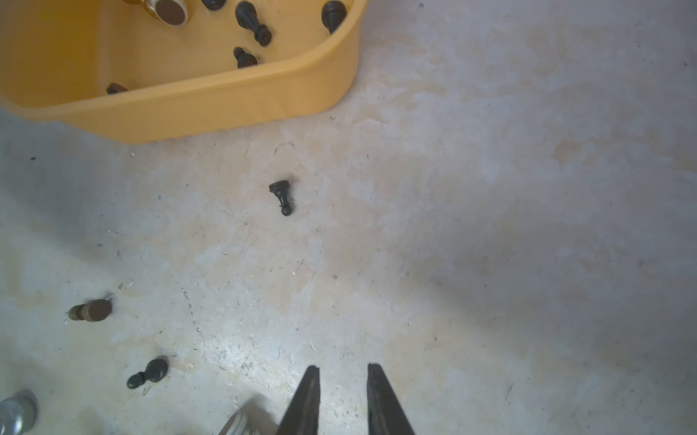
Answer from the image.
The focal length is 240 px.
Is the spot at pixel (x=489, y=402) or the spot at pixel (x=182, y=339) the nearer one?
The spot at pixel (x=489, y=402).

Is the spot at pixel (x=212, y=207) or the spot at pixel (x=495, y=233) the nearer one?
The spot at pixel (x=495, y=233).

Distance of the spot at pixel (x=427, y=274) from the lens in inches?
Approx. 6.8 in.

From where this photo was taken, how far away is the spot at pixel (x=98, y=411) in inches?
Approx. 7.6 in.

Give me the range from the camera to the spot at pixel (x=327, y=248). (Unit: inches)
Approx. 7.2 in.

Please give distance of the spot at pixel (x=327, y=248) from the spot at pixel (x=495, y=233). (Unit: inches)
Approx. 4.7 in.

